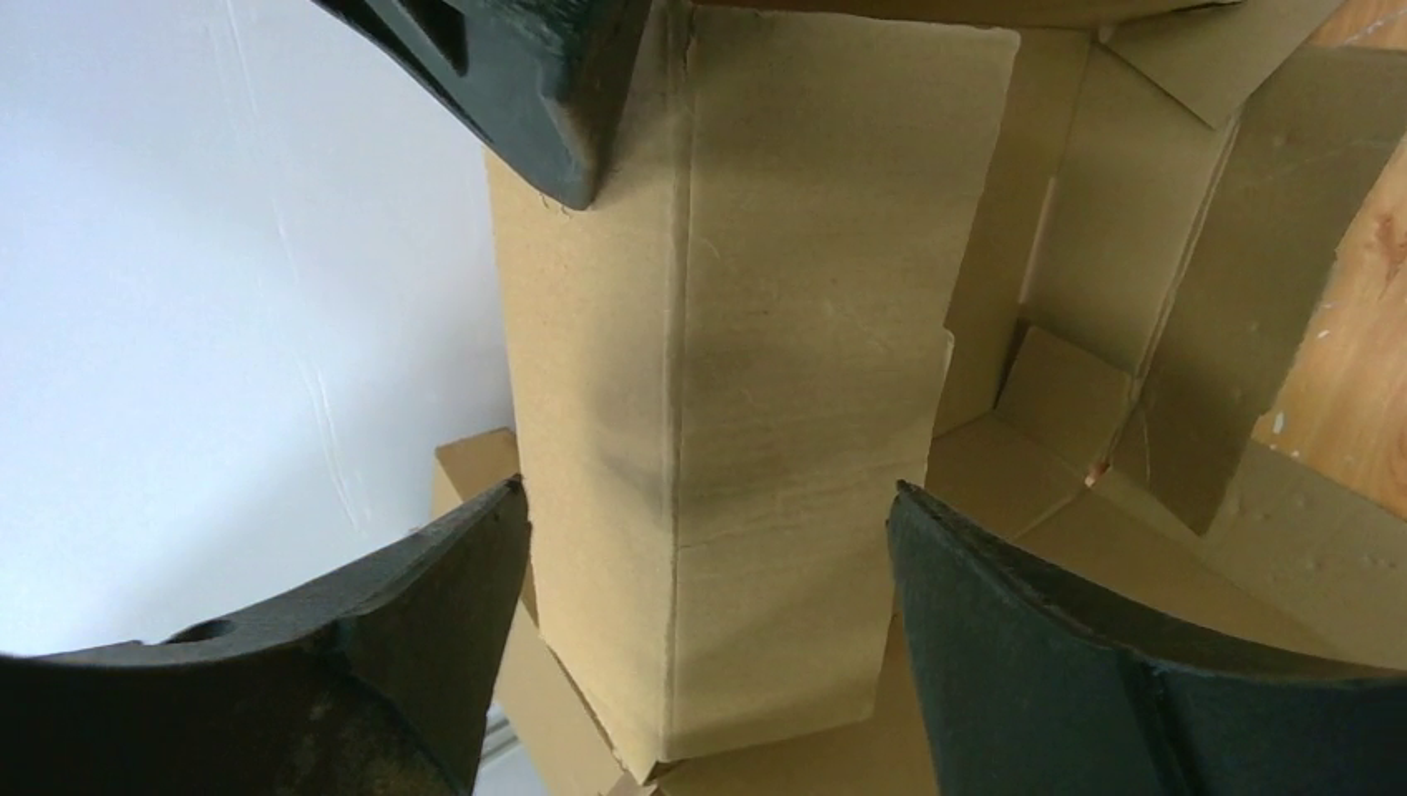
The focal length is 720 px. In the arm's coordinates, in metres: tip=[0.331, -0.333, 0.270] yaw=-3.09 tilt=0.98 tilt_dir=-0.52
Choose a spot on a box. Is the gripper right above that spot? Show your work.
Box: pixel (856, 758)
Going straight down, the gripper lands at: (709, 488)
Offset right in the picture: about 0.015 m
Offset up in the picture: about -0.100 m
Picture right, in the arm's axes = (cos(yaw), sin(yaw)) = (cos(-3.09), sin(-3.09)) = (-0.999, -0.052)
Picture up, in the arm's axes = (-sin(yaw), cos(yaw)) = (0.052, -0.999)
Move = offset right * picture right + offset up * picture up = 0.015 * (-0.999, -0.052) + (-0.100) * (0.052, -0.999) = (-0.020, 0.099) m
Goal = tip + move = (0.331, -0.333) + (-0.020, 0.099) = (0.311, -0.234) m
Distance to move = sqrt((-0.020)^2 + 0.099^2) = 0.101 m
Lined up (within 0.02 m)? 0.101 >= 0.02, so no
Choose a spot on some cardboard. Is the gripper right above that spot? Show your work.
Cardboard: pixel (725, 305)
Going straight down, the gripper lands at: (709, 488)
Offset right in the picture: about 0.003 m
Offset up in the picture: about 0.039 m
Picture right, in the arm's axes = (cos(yaw), sin(yaw)) = (cos(-3.09), sin(-3.09)) = (-0.999, -0.052)
Picture up, in the arm's axes = (-sin(yaw), cos(yaw)) = (0.052, -0.999)
Move = offset right * picture right + offset up * picture up = 0.003 * (-0.999, -0.052) + 0.039 * (0.052, -0.999) = (-0.001, -0.039) m
Goal = tip + move = (0.331, -0.333) + (-0.001, -0.039) = (0.330, -0.372) m
Distance to move = sqrt((-0.001)^2 + (-0.039)^2) = 0.039 m
Lined up (within 0.02 m)? 0.039 >= 0.02, so no
